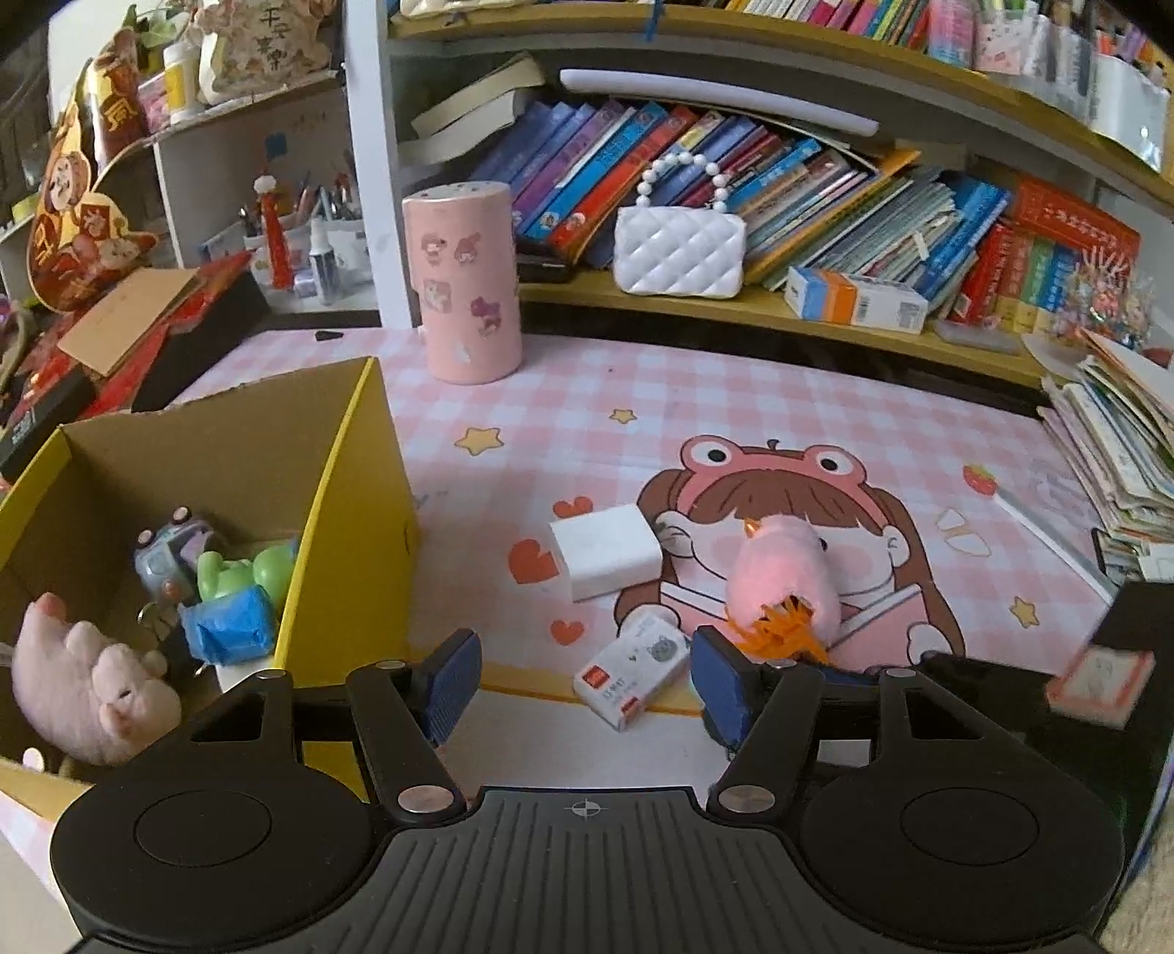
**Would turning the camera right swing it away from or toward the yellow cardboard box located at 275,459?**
away from

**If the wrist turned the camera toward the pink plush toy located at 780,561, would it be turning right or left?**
right

